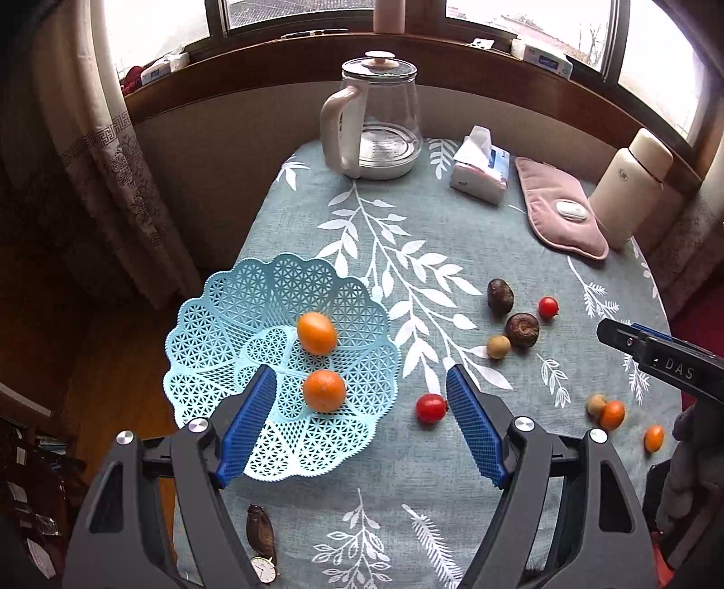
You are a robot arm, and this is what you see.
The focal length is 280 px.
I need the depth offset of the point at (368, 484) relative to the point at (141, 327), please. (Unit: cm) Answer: About -83.9 cm.
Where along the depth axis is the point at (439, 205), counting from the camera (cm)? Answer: About 39.4 cm.
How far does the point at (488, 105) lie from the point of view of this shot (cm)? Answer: About 45.6 cm.
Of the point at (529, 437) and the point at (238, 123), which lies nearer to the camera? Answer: The point at (529, 437).
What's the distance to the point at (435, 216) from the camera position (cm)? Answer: About 38.0 cm.
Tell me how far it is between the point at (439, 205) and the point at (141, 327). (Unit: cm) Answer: About 139.1 cm.
